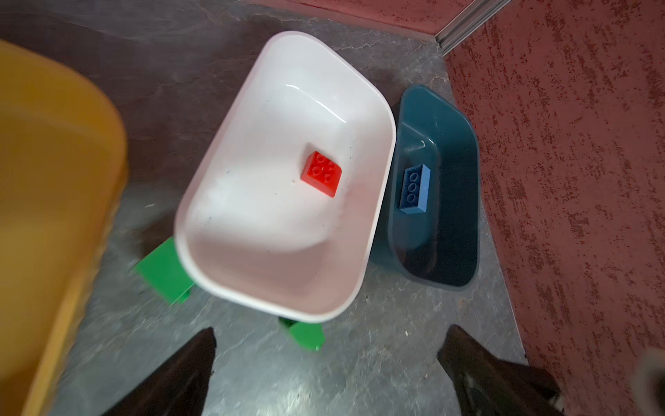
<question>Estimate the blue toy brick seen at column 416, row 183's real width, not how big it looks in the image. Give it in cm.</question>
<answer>3.7</answer>
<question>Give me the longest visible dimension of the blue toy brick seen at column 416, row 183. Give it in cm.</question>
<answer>7.0</answer>
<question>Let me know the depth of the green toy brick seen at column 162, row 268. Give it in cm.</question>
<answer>17.9</answer>
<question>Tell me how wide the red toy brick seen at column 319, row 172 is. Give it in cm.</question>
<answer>4.4</answer>
